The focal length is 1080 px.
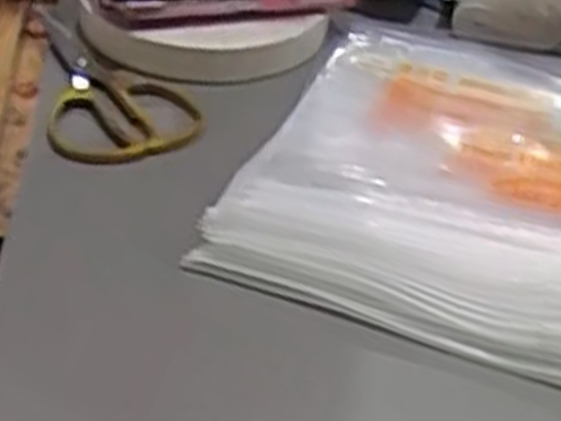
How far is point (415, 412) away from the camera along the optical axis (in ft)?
1.59

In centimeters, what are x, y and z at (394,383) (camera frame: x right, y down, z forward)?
(5.3, 8.0, 49.6)

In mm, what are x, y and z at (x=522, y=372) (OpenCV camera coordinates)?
(113, 76, 499)

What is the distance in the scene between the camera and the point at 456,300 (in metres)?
0.51

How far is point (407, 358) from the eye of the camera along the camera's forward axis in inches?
19.96

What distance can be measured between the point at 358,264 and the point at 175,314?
92 millimetres

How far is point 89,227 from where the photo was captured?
0.58m

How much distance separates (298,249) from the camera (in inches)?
20.98

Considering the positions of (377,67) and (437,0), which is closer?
(377,67)

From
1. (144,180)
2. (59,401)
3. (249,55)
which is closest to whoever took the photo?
(59,401)

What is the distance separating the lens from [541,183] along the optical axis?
610 mm

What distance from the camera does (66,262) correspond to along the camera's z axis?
0.56 metres

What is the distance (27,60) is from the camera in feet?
2.47

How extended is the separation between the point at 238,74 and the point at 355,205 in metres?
0.16

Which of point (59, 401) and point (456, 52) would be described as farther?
point (456, 52)

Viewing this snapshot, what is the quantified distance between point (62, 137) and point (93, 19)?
4.26 inches

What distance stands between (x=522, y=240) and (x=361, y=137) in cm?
13.4

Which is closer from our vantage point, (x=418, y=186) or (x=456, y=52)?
(x=418, y=186)

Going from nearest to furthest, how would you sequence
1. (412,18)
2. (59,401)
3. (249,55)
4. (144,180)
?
(59,401), (144,180), (249,55), (412,18)

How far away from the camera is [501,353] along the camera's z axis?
1.646 ft

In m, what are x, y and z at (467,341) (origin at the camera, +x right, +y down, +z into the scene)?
(0.089, 0.062, 0.507)

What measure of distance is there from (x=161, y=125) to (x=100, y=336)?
17.6cm

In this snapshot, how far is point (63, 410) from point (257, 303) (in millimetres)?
106
